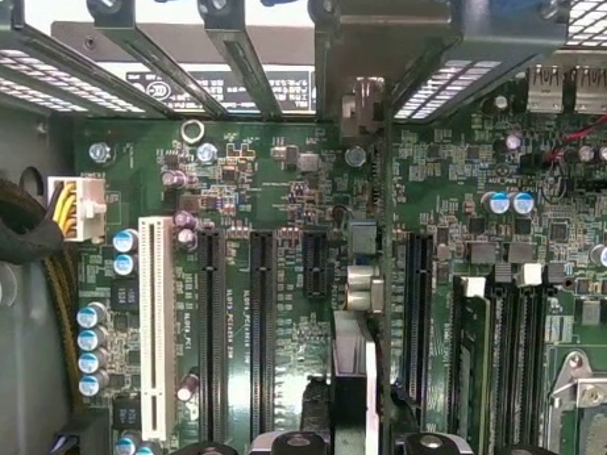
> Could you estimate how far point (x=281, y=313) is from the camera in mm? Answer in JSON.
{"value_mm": 210}
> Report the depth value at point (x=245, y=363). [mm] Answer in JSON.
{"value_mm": 211}
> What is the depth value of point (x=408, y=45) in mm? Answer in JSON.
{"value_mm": 111}
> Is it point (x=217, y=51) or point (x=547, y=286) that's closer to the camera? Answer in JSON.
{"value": "point (x=217, y=51)"}
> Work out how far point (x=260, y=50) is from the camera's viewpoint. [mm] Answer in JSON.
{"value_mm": 115}
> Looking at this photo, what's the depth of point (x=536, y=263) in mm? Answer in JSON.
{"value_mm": 188}
